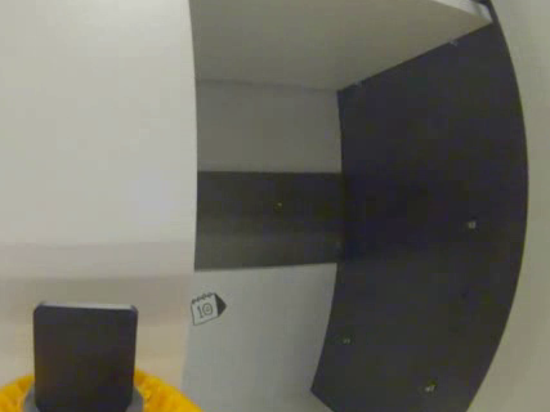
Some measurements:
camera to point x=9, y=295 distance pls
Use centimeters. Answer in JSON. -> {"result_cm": 11.4}
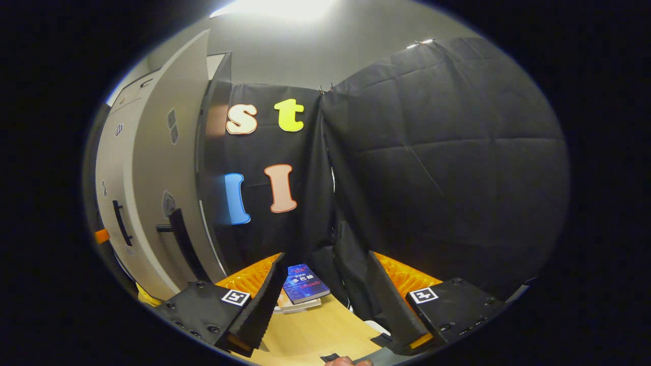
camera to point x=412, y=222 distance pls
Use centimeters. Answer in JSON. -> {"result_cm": 55.0}
